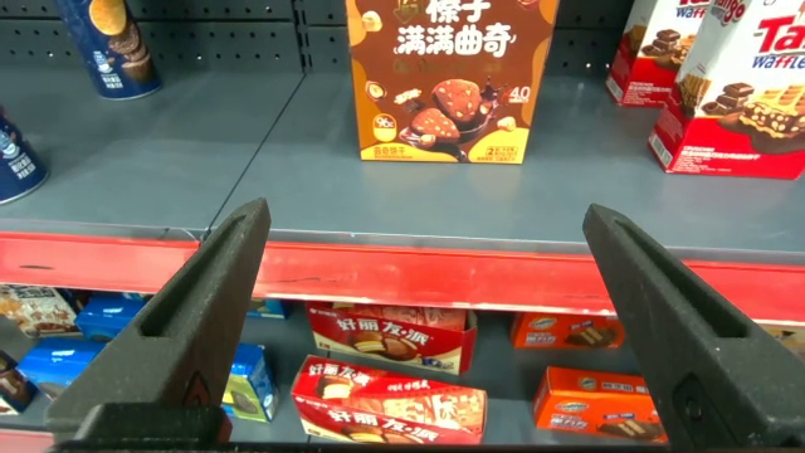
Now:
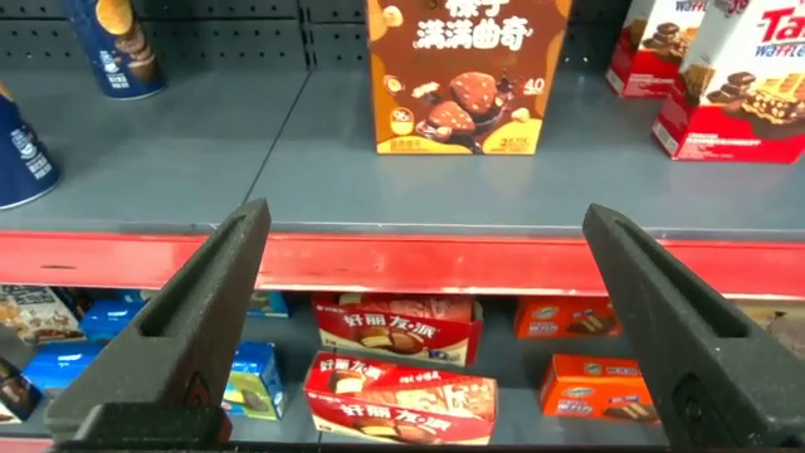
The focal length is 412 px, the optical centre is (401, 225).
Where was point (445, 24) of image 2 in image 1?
[426, 30]
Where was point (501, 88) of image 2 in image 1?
[485, 96]
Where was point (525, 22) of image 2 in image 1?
[508, 28]
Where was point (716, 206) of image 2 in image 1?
[707, 224]
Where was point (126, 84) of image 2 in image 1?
[120, 85]
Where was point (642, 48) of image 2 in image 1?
[641, 55]
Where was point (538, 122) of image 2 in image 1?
[526, 131]
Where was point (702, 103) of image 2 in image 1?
[697, 115]
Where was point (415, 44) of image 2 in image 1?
[396, 50]
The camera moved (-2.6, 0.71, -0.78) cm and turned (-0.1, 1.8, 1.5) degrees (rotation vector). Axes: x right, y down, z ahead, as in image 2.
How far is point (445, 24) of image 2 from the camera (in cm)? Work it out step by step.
Same point in image 1: (426, 30)
Lens distortion: small
With the camera's turn undone = (426, 30) rotated by (0.1, -1.8, -1.5) degrees = (408, 29)
Shift in x = 408 - 445 = -37 px
Pixels from centre = 408 - 401 = 7 px
Depth = (focal length * move right - pixels from centre * move ahead) / shift = (412 * (-2.6) - 7 * (-0.78)) / (-37) = (-1071.2 - (-5.46)) / (-37) = -1065.74 / (-37) = 28.8 cm
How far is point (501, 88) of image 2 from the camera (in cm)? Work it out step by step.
Same point in image 1: (485, 96)
Lens distortion: small
With the camera's turn undone = (485, 96) rotated by (0.1, -1.8, -1.5) degrees = (468, 94)
Shift in x = 468 - 501 = -33 px
Pixels from centre = 468 - 401 = 67 px
Depth = (focal length * move right - pixels from centre * move ahead) / shift = (412 * (-2.6) - 67 * (-0.78)) / (-33) = (-1071.2 - (-52.26)) / (-33) = -1018.94 / (-33) = 30.9 cm
